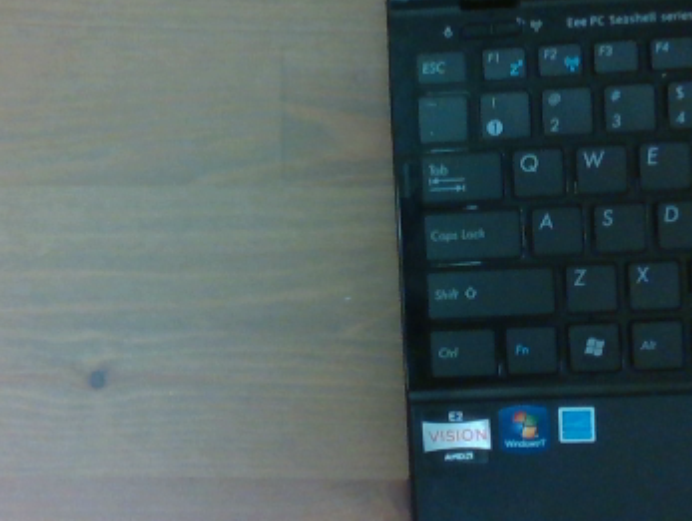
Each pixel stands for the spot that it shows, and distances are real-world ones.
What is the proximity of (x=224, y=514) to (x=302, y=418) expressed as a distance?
0.121 feet

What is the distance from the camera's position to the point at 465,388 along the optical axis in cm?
34.0

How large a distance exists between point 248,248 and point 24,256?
69mm

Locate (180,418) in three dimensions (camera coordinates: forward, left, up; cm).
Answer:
(36.5, 5.0, -4.8)

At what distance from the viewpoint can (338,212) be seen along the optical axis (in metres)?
0.37

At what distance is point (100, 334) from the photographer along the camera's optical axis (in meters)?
0.36

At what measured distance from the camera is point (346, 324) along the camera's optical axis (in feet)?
1.20

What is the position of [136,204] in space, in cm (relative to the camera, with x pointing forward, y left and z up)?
(36.6, 6.4, 1.7)

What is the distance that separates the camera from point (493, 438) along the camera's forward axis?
340mm

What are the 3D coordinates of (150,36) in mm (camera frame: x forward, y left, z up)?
(367, 60, 69)

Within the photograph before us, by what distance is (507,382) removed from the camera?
340 millimetres

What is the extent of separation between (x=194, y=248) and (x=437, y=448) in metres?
0.09

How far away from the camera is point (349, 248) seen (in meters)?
0.37

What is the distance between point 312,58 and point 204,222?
0.06m

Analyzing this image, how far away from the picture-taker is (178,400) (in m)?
0.36

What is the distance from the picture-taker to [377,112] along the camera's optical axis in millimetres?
367

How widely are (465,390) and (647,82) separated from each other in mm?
98

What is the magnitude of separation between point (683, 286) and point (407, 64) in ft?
0.32
